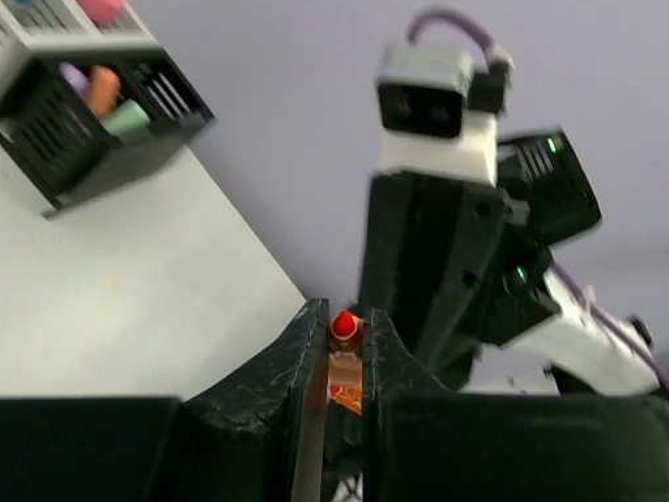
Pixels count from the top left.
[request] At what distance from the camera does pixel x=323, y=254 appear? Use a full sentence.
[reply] The distance from the camera to pixel x=323, y=254 is 84.7 centimetres.
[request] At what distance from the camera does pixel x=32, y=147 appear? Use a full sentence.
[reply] The distance from the camera to pixel x=32, y=147 is 53.5 centimetres.
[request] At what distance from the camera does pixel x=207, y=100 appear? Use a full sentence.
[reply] The distance from the camera to pixel x=207, y=100 is 80.8 centimetres.
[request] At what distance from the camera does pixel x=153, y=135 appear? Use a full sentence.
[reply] The distance from the camera to pixel x=153, y=135 is 54.8 centimetres.
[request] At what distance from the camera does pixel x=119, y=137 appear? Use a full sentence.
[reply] The distance from the camera to pixel x=119, y=137 is 50.6 centimetres.
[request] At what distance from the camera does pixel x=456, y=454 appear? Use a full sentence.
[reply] The distance from the camera to pixel x=456, y=454 is 3.1 centimetres.
